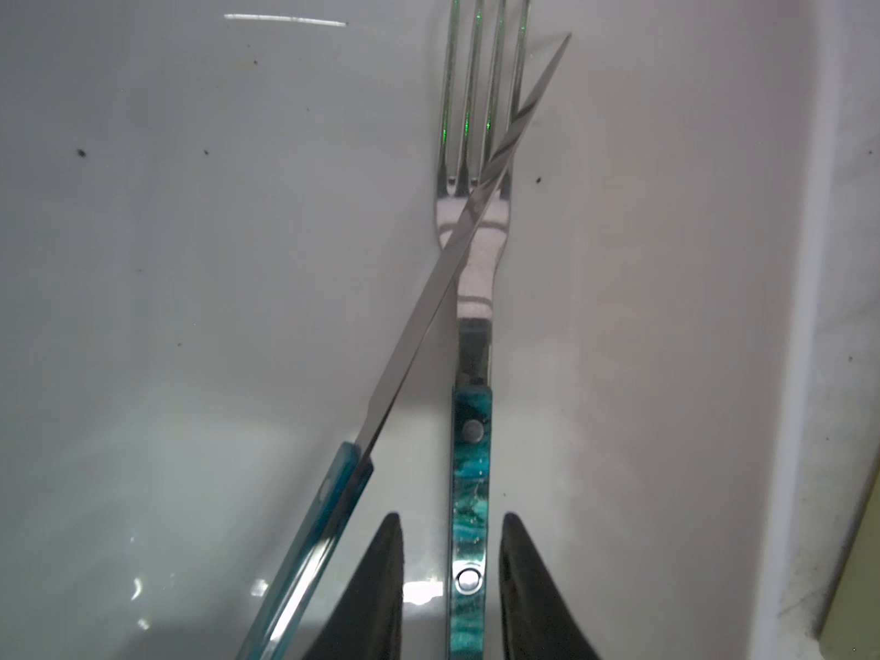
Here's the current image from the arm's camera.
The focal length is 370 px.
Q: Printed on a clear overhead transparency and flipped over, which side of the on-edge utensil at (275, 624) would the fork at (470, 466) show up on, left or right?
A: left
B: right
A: A
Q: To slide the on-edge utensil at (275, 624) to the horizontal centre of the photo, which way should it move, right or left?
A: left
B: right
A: B
